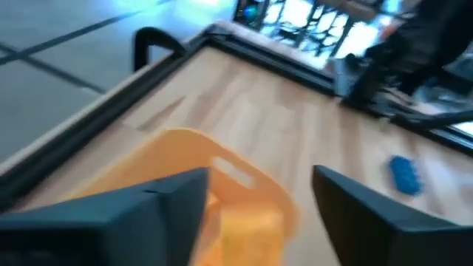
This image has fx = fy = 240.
(1) How wide is the blue block, for grasping purposes?
Solution: approximately 0.035 m
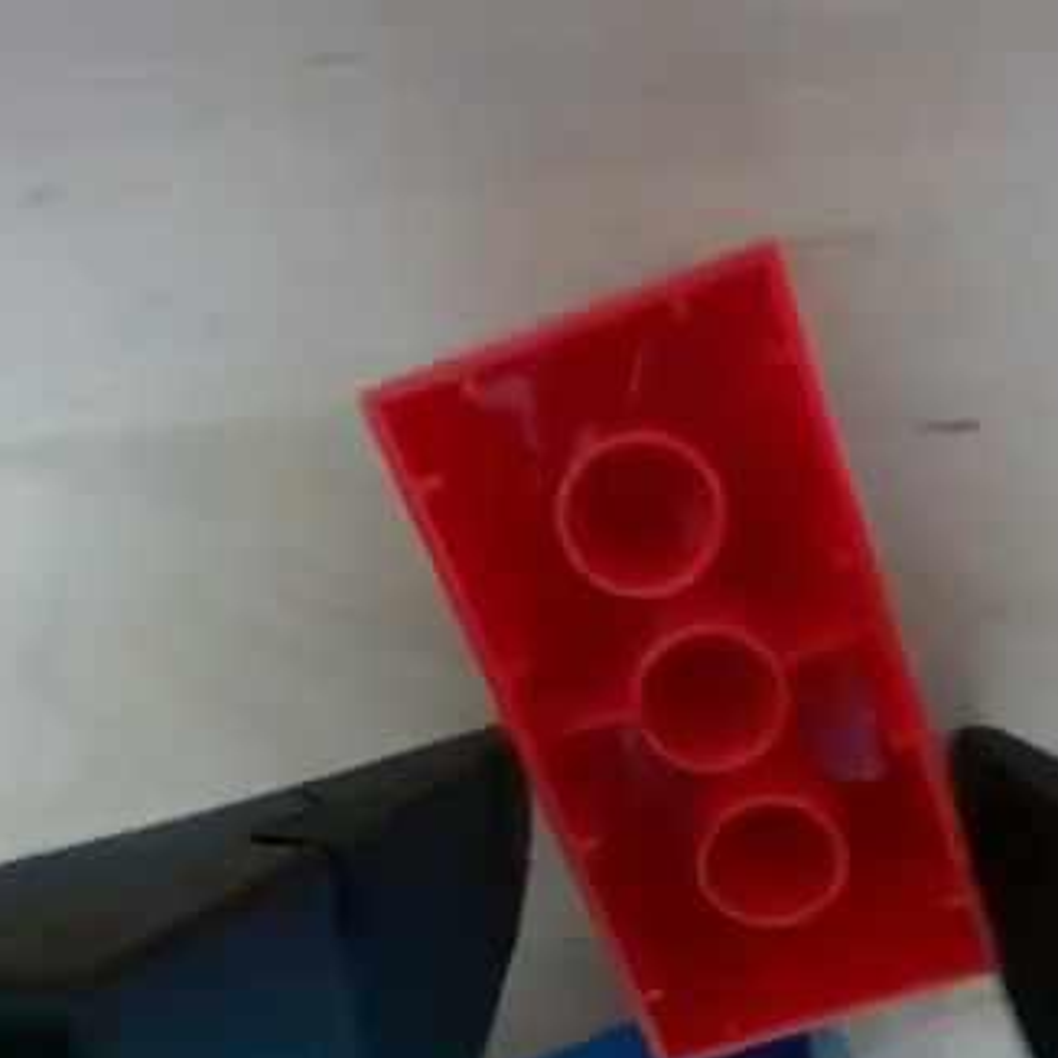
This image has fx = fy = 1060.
(2) How wide is the red block, for grasping purposes?
Solution: approximately 0.033 m
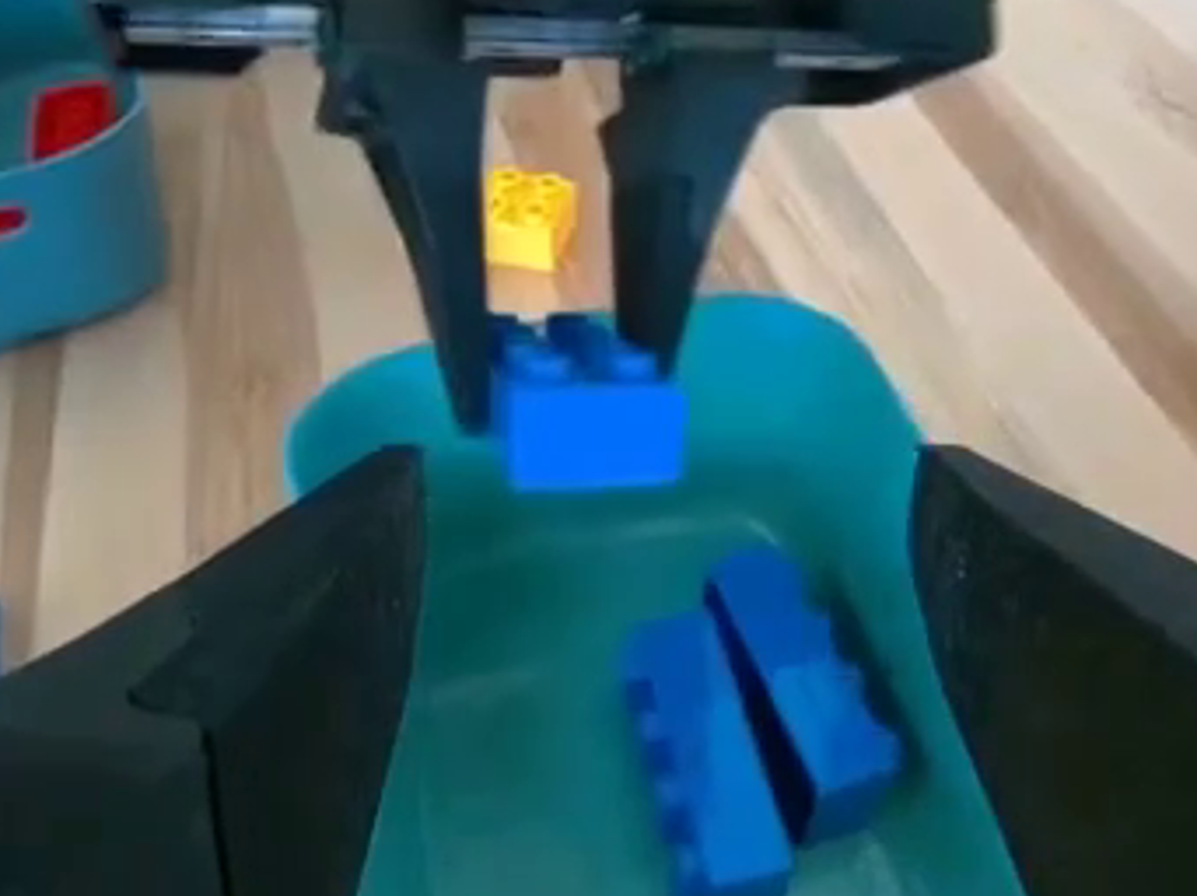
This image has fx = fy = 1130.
(3) How wide is the blue brick @ 824,740, for grasping purposes?
Solution: approximately 0.027 m
